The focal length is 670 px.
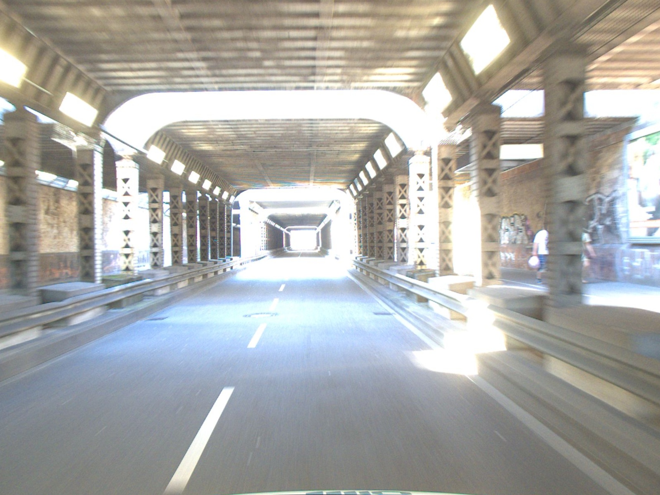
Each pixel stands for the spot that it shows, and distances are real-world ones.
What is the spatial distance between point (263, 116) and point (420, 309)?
711cm

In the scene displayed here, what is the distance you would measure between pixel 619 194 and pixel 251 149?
1800cm

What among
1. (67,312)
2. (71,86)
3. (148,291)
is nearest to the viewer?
(67,312)

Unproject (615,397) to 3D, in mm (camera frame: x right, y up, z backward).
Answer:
(2419, -1214, -5682)

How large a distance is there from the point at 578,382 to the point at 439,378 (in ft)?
5.74

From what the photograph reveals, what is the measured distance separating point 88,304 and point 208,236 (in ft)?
60.0

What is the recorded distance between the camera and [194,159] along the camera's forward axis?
2550 cm

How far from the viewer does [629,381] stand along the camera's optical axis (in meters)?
5.28

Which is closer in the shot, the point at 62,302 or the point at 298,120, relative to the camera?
the point at 62,302

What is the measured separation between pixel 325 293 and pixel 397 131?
17.4ft

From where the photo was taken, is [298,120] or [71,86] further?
[298,120]

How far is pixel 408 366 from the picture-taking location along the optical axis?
28.2 ft

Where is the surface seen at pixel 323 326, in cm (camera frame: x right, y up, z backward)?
(-12, -143, -1269)

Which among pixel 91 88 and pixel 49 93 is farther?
pixel 91 88

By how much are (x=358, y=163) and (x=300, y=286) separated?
745 cm

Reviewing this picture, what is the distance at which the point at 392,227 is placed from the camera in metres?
24.4

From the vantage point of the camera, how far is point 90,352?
1030 cm

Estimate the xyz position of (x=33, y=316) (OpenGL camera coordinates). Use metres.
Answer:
(-4.46, -0.99, -9.98)

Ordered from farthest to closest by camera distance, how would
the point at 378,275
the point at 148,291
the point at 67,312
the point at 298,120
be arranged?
the point at 378,275, the point at 298,120, the point at 148,291, the point at 67,312

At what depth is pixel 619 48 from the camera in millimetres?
6803

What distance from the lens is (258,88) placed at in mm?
14486

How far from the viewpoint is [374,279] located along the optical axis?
24.0 meters

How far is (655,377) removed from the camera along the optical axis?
5.00 metres
